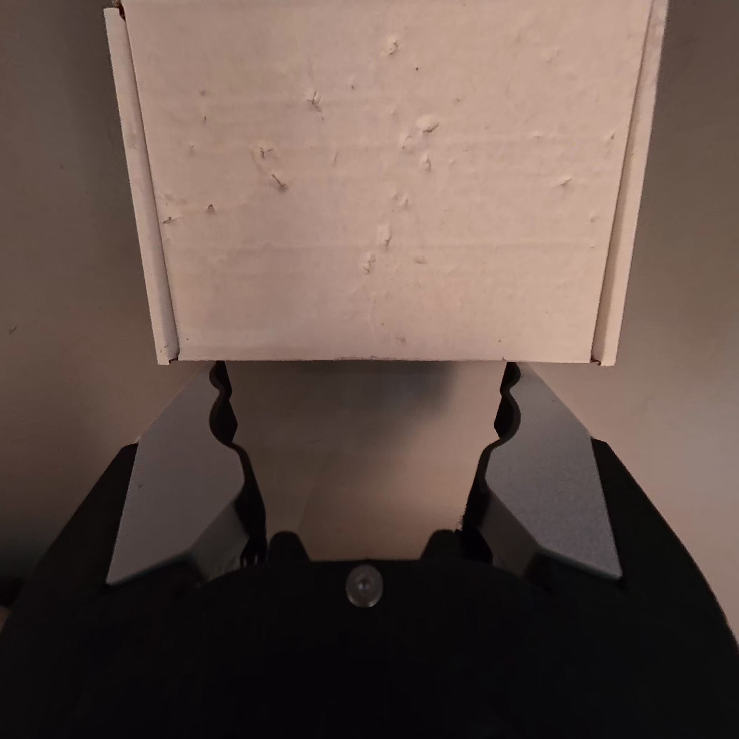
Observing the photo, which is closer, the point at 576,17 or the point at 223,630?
the point at 223,630

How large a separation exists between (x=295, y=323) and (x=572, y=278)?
9.0 cm

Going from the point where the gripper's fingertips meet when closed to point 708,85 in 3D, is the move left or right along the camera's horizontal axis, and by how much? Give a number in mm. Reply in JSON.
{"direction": "right", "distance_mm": 143}

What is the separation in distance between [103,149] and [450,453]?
0.752 feet

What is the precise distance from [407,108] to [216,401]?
103 millimetres

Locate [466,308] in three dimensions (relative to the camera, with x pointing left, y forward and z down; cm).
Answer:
(-3.2, 10.1, -2.0)

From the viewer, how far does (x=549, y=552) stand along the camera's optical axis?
0.058 m

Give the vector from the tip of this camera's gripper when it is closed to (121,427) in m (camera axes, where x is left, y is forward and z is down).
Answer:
(0.142, 0.026, 0.046)

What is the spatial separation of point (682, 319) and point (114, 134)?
0.284 meters

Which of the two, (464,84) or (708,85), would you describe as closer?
(464,84)

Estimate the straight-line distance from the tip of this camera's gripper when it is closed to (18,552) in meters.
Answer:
0.268

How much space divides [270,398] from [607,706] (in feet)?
0.523

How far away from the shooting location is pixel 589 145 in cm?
8.8

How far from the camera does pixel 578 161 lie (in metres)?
0.089

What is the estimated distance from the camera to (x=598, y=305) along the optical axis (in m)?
0.098

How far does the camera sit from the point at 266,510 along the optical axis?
7.39 inches

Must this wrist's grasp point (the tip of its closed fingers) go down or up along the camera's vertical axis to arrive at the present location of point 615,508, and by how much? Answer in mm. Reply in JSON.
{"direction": "down", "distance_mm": 42}

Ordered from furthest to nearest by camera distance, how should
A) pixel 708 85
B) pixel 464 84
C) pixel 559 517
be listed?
1. pixel 708 85
2. pixel 464 84
3. pixel 559 517

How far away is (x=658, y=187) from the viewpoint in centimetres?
13.9

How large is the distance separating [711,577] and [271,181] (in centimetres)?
30.7

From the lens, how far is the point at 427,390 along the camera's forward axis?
0.166m

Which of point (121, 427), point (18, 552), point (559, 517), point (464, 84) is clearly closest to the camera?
point (559, 517)

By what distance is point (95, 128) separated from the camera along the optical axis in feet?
0.472

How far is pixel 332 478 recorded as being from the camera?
181 mm

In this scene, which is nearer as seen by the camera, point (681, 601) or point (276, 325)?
point (681, 601)

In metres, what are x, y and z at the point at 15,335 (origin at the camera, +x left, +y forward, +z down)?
(0.193, 0.169, -0.018)

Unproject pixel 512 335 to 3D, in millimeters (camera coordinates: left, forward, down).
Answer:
(-47, 102, -11)
